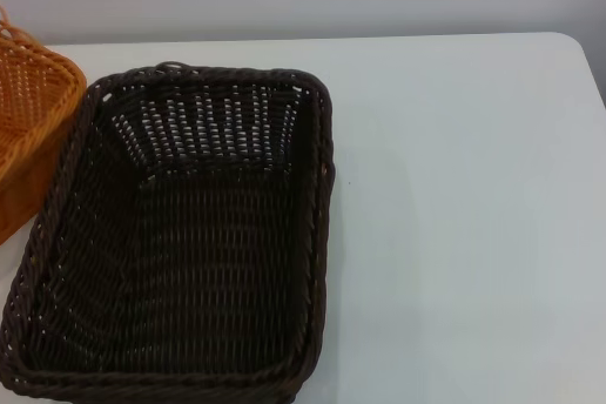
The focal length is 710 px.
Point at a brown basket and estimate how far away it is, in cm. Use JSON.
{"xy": [167, 300], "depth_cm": 56.5}
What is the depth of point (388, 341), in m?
0.541
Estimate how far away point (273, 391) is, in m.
0.417
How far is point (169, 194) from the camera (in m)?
0.630
